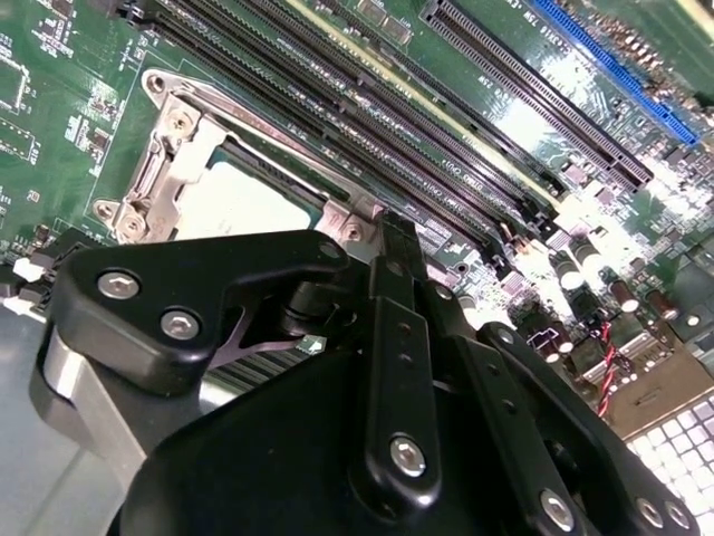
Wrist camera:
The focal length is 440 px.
Please compare the spot at (587, 392) and the spot at (291, 267) and say which is nearer to the camera.
The spot at (291, 267), by the look of it.
Which of these two is further from the camera: the spot at (601, 141), the spot at (34, 168)?
The spot at (34, 168) is further.
Tell me whether the spot at (600, 463) is closer to the camera than the spot at (422, 128).
yes
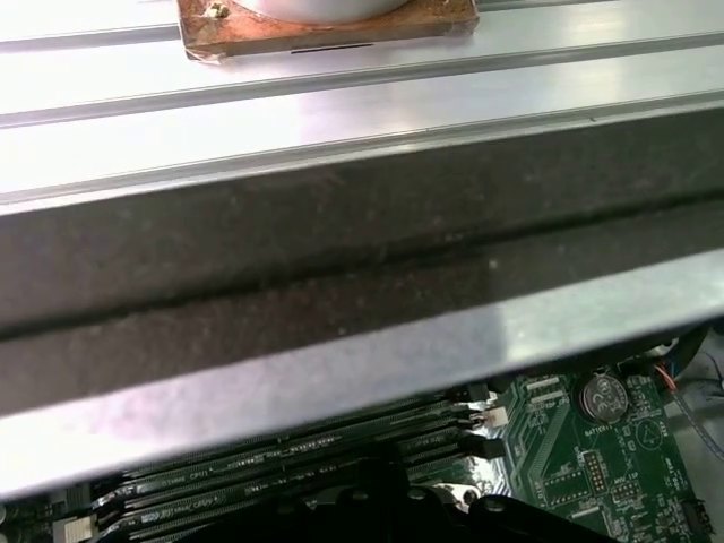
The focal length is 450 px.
Please compare the spot at (691, 347) and the spot at (620, 411) and say which is nearer to the camera.
The spot at (620, 411), by the look of it.
Which of these two is further from the camera: the spot at (629, 303), the spot at (336, 471)?
The spot at (336, 471) is further.
Tell me whether the spot at (244, 267) is closer to the camera than the spot at (72, 522).
yes
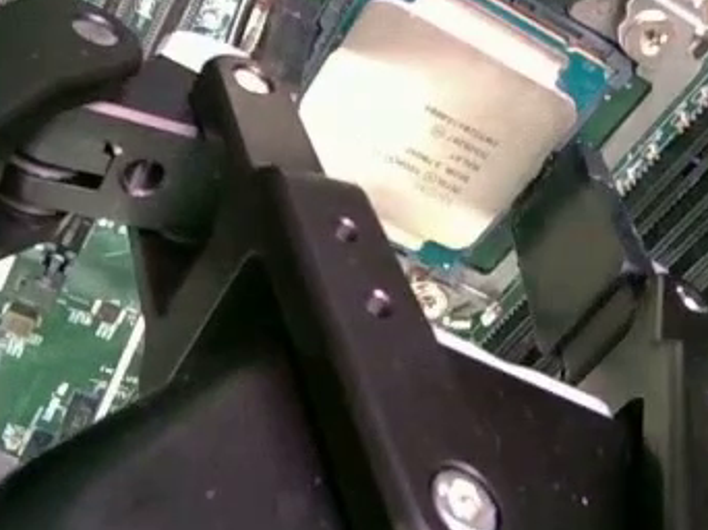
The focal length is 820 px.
Please compare the spot at (601, 150) and the spot at (292, 166) and say which is nearer to the camera.
The spot at (292, 166), by the look of it.
Which of these two is further from the camera: the spot at (50, 112), the spot at (373, 56)?
The spot at (373, 56) is further.
Tell me whether the spot at (597, 288) is closer to the camera than the spot at (706, 400).
no
